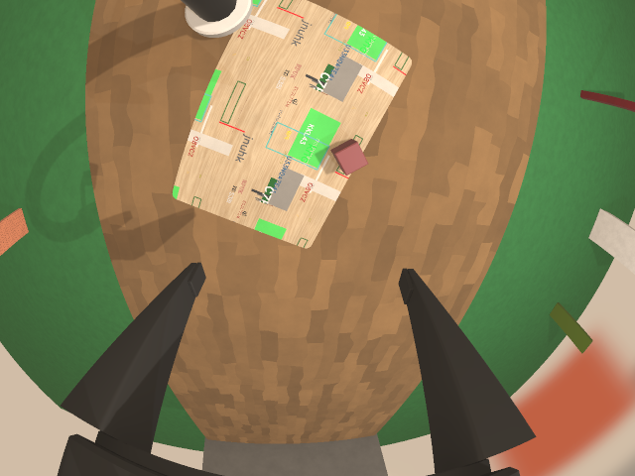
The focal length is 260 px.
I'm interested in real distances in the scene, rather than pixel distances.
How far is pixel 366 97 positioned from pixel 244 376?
67.8cm

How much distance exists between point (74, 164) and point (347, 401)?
158.2 cm

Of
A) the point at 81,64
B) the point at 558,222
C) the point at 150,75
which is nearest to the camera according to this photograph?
the point at 150,75

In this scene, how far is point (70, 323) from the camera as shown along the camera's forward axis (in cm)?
131.3

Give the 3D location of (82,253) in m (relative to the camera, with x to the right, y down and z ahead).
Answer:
(-1.367, 0.090, 1.062)

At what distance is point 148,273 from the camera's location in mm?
414

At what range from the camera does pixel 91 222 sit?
0.991 metres

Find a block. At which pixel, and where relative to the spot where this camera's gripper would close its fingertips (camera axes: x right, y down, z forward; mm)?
[349,157], offset (52, -125, 189)

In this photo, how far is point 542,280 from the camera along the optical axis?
1.668m

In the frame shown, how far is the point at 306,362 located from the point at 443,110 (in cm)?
60.7

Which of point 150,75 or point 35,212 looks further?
point 35,212

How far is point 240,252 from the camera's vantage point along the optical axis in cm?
41.6

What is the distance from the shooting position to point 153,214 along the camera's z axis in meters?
0.363

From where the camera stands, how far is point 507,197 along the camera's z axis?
0.425 m

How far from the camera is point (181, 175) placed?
0.339 meters

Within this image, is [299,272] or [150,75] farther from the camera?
[299,272]

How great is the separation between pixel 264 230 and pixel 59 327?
8.121 feet

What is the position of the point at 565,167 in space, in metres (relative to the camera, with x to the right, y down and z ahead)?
(1.712, -0.491, 1.149)
